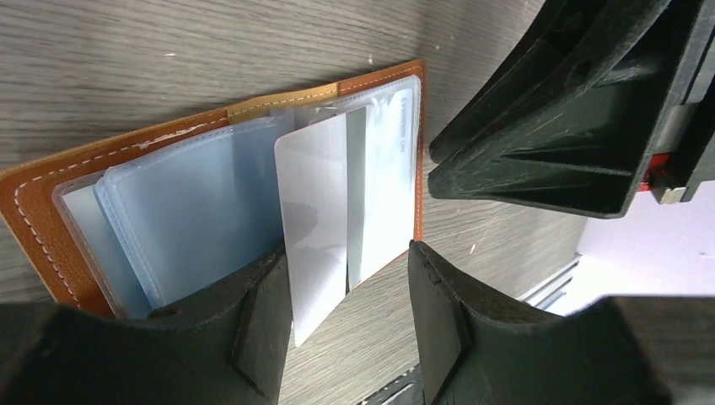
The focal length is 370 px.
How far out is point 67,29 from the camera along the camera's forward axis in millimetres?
84

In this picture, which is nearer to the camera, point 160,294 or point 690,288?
point 160,294

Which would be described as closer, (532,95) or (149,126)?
(149,126)

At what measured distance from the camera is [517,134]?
139 millimetres

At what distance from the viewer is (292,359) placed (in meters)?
0.183

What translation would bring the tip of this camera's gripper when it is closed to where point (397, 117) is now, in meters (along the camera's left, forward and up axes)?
(-0.019, 0.004, 0.054)

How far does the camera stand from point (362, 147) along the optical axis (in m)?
0.142

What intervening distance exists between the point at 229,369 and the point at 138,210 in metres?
0.051

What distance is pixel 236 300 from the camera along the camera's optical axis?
0.272 ft

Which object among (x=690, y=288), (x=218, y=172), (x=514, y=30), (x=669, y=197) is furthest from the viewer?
(x=690, y=288)

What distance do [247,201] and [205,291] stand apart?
35 millimetres

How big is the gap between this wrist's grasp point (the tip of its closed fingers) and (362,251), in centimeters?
1.9

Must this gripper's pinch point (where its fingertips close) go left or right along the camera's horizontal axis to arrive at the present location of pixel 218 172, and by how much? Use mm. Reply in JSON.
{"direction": "left", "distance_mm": 39}

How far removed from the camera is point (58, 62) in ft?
0.279

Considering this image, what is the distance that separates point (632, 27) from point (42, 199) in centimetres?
15.9

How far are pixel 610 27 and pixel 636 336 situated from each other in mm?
110

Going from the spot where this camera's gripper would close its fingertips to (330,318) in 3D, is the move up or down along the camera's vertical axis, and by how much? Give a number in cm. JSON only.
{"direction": "down", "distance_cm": 4.2}

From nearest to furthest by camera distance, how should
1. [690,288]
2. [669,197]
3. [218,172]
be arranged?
1. [218,172]
2. [669,197]
3. [690,288]

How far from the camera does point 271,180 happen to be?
0.123 m

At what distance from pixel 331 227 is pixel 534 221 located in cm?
29.0

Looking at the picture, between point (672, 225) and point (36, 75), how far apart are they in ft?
2.123

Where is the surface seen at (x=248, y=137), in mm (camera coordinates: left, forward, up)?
(34, 113, 21)

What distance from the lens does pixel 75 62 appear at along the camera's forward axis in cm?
8.7

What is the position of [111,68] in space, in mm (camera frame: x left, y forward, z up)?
(63, 92, 35)

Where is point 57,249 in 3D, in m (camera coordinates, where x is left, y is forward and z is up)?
(0.075, 0.091, -0.011)

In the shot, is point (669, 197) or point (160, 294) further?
point (669, 197)

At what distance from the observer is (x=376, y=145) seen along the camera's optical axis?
0.149 metres
